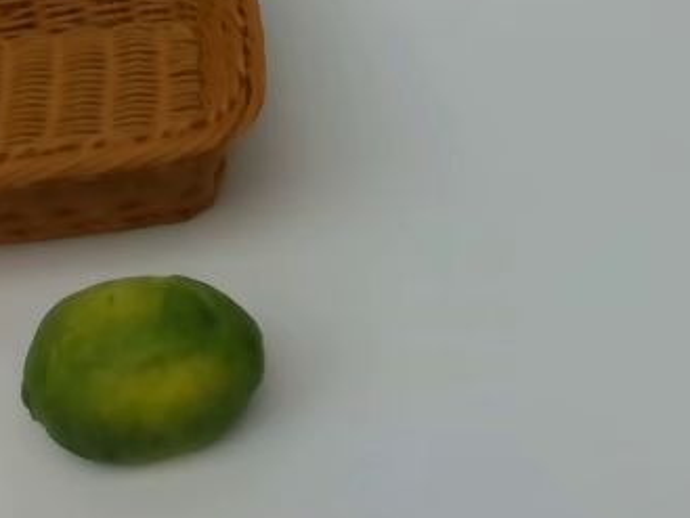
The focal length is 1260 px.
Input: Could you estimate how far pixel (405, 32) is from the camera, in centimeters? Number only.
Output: 63.1
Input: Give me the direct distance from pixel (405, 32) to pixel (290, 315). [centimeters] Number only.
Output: 19.2
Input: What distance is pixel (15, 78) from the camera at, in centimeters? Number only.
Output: 60.8
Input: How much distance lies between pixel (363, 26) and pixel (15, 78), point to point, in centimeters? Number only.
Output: 17.1
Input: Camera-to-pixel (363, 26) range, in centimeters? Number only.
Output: 63.8
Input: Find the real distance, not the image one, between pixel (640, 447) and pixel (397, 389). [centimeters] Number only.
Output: 9.2
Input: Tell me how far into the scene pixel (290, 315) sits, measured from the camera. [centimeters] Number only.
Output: 50.7
